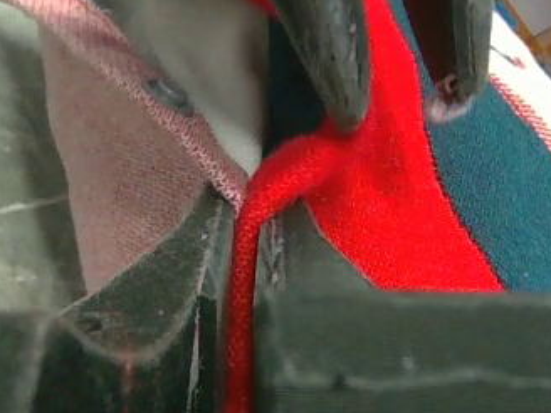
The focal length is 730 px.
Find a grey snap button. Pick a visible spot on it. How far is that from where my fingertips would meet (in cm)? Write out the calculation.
Where the fingertips would meet: at (260, 192), depth ≈ 14.9 cm
Grey snap button: at (158, 86), depth ≈ 14.5 cm
Forward = object depth − fingertip depth = 14.5 − 14.9 = -0.4 cm
Right of the fingertips ≈ -2.0 cm
Down from the fingertips ≈ -2.1 cm
Distance = √(forward² + right² + down²) = √((-0.4)² + (-2.0)² + (-2.1)²) = 2.9 cm
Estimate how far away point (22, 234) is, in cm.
36.7
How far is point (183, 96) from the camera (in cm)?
14.4
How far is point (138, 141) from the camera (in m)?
0.146
